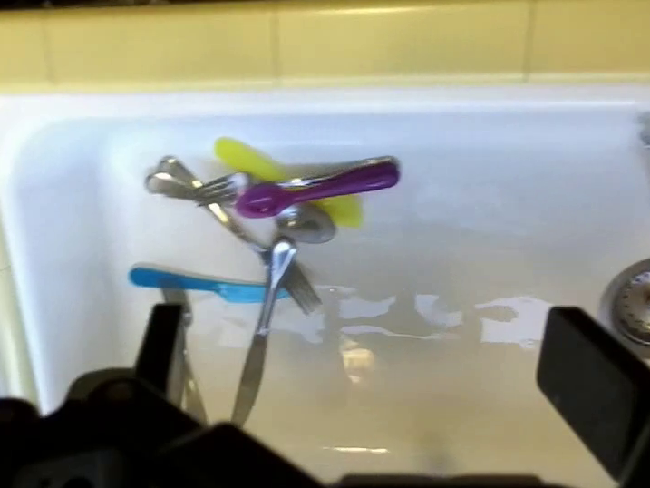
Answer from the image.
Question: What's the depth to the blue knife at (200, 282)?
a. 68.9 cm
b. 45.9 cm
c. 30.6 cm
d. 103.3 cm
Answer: a

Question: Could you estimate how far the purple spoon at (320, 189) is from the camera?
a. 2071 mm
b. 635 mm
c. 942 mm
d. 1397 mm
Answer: b

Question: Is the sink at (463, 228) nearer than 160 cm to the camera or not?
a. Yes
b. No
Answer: a

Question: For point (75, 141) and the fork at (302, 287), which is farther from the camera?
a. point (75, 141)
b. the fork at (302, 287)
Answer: b

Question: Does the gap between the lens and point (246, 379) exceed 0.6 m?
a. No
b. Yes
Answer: b

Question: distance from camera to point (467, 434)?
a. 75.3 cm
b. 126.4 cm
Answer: a

